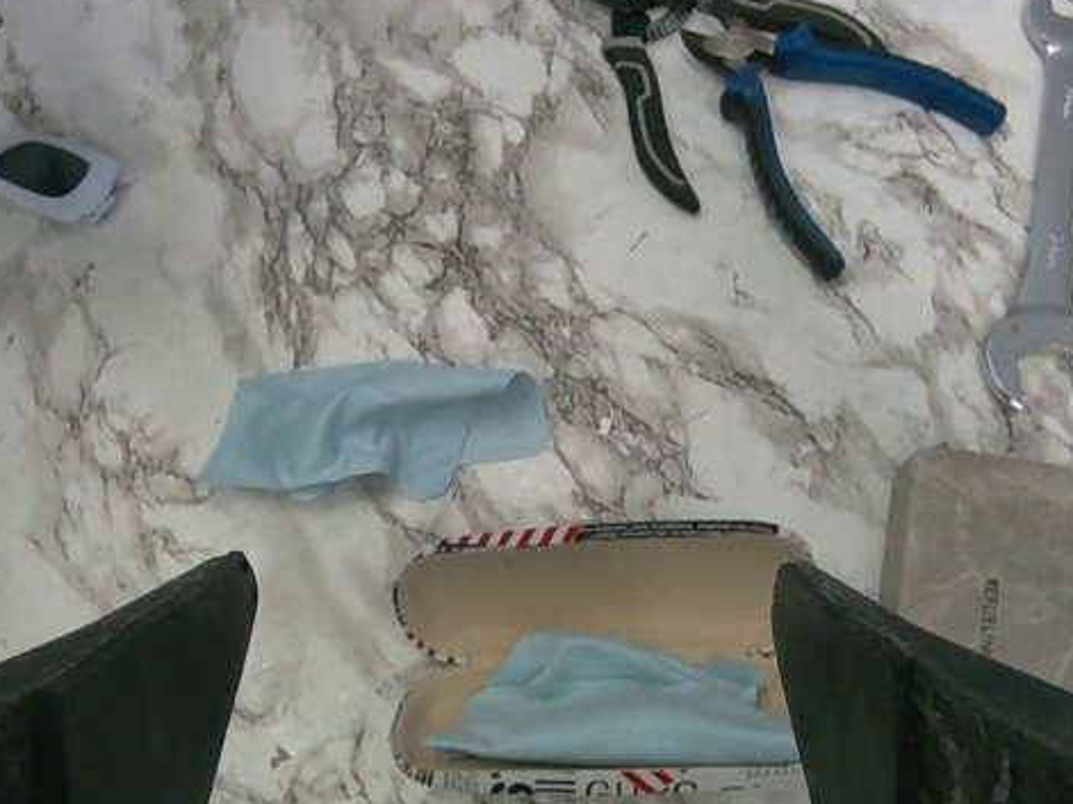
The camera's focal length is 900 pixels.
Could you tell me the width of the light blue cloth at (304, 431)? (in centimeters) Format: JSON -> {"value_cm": 4.9}
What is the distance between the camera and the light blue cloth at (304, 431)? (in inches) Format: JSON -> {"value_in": 15.4}
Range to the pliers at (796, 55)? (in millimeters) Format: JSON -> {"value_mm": 419}
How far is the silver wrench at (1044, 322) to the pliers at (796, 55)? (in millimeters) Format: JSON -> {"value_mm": 168}
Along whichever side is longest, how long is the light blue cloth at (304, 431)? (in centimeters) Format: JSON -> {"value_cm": 15.2}
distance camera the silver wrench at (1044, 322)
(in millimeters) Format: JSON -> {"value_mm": 376}
